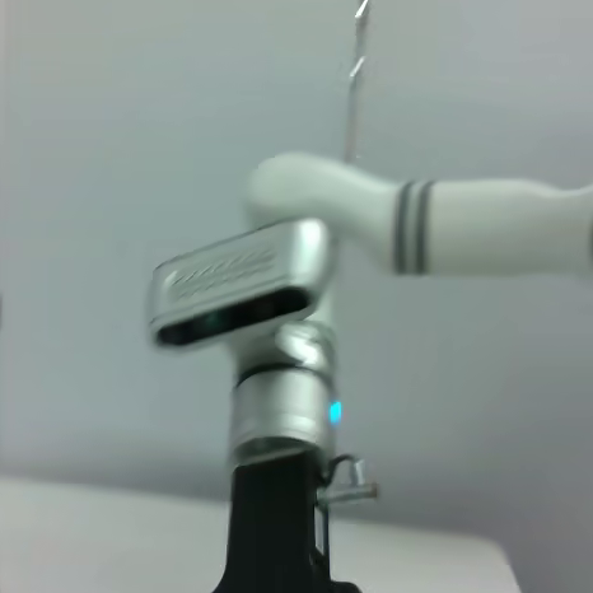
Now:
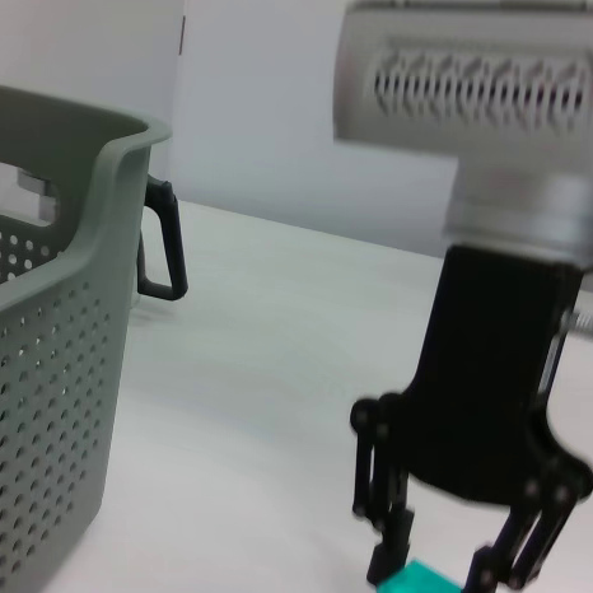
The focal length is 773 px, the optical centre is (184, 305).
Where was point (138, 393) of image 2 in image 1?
out of view
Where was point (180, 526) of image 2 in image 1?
out of view
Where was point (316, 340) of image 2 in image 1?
out of view
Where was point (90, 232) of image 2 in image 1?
out of view
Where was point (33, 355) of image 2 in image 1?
out of view
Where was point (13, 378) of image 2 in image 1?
out of view
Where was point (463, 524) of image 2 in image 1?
out of view
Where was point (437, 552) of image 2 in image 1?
out of view
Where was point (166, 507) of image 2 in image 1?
out of view
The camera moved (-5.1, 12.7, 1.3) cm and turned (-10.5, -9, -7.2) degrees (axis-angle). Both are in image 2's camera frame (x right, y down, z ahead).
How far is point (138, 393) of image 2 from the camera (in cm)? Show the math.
Match in image 1: out of view, so can't triangulate
Depth ≈ 50.6 cm
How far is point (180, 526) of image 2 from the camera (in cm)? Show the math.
Match in image 1: out of view, so can't triangulate
Depth ≈ 38.8 cm
